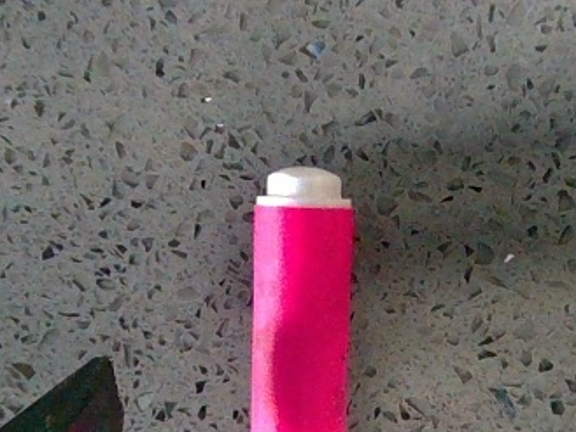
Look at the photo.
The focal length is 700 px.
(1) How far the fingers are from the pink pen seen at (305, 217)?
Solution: 1.1 inches
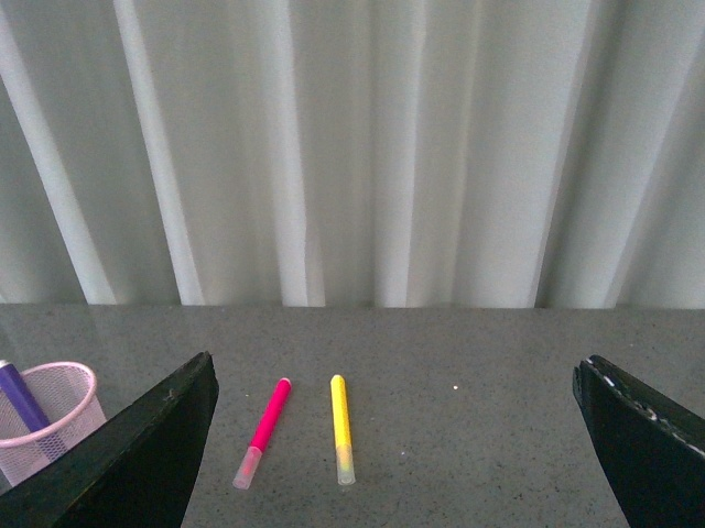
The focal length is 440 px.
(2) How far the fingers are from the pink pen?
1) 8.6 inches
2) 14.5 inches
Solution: 2) 14.5 inches
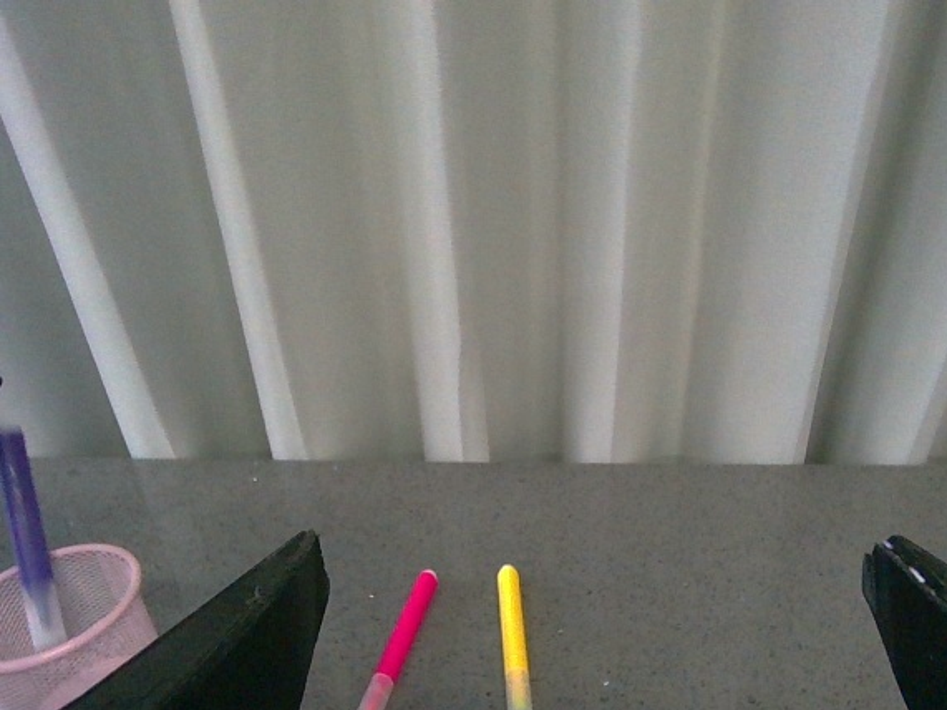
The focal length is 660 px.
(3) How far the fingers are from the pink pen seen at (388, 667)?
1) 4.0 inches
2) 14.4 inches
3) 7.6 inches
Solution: 2) 14.4 inches
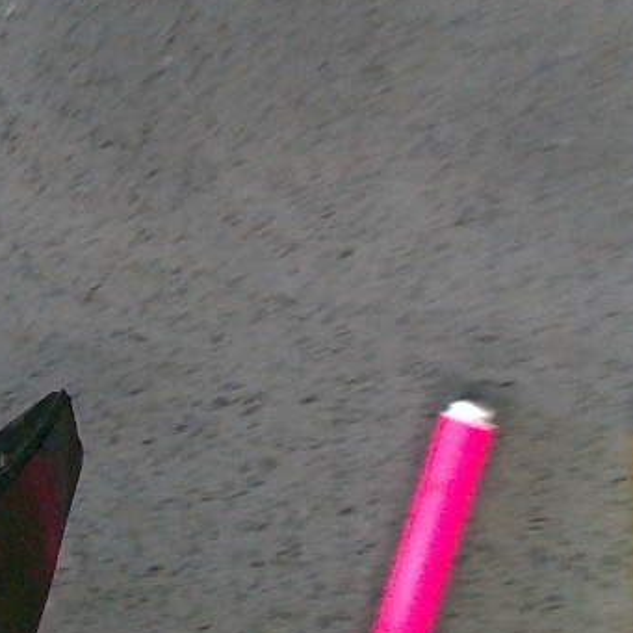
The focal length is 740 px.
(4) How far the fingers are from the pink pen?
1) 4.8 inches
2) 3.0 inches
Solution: 1) 4.8 inches
